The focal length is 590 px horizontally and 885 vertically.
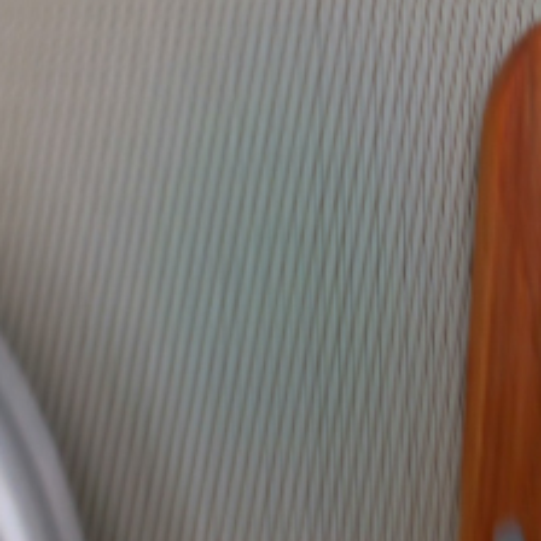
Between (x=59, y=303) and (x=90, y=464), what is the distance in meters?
0.02

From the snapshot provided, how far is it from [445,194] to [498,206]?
0.41 inches

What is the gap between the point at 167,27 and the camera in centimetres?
12.3

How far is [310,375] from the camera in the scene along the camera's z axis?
121mm

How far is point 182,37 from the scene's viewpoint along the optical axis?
12.3 cm

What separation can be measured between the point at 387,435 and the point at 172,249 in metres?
0.05

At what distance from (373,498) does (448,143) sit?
51 mm

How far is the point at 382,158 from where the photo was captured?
4.85 inches

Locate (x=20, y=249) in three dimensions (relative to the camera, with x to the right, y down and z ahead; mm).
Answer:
(-52, -3, 121)

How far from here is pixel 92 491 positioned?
0.12 m

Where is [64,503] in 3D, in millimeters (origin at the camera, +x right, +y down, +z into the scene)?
(-37, 26, 102)

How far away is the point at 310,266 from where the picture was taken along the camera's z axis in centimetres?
12.2

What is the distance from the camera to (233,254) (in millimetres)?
122

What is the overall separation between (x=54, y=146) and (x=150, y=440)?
45 mm

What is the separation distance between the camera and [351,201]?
4.83 inches

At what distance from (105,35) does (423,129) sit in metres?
0.07

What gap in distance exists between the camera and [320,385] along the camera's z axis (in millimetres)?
121

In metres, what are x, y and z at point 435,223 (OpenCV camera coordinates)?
(0.032, -0.007, 0.123)
